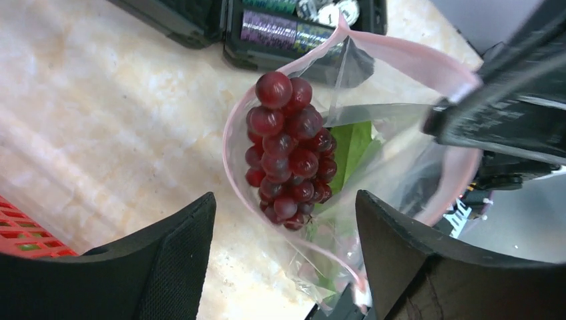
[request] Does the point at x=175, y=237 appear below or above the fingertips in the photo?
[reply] below
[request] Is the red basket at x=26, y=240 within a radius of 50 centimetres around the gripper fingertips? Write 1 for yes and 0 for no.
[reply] 1
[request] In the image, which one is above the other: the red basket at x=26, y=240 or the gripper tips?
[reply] the gripper tips
